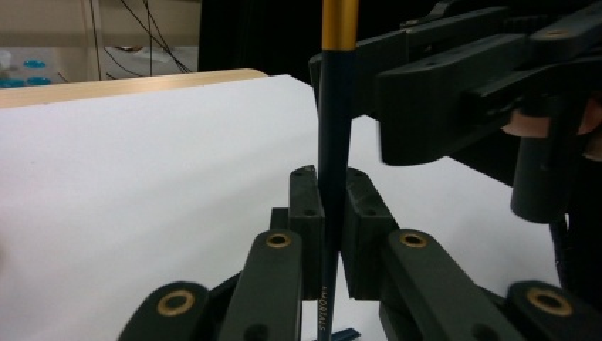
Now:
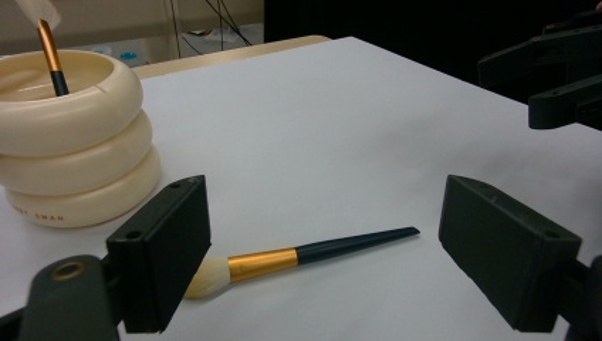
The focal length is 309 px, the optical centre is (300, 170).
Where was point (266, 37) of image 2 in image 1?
[200, 63]
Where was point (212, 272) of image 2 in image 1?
out of view
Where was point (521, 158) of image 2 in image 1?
[457, 222]
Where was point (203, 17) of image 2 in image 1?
[130, 34]
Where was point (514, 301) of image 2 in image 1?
on the gripper
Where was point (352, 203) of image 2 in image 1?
hidden
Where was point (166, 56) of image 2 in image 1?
[83, 71]
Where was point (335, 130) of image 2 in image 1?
[264, 187]
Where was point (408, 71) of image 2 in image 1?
hidden
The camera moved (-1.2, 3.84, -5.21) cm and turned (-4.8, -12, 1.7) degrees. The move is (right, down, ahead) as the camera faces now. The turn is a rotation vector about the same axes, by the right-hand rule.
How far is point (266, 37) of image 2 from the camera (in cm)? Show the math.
Match in image 1: (200, 63)
Lens distortion: small
Without the rotation = (200, 63) rotated by (4.8, 12, -1.7) degrees = (262, 41)
Parallax in x = 262 - 266 = -4 px, too small to triangulate
Depth: about 151.7 cm
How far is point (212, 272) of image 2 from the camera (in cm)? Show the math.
Match in image 1: out of view, so can't triangulate
Depth: about 19.1 cm
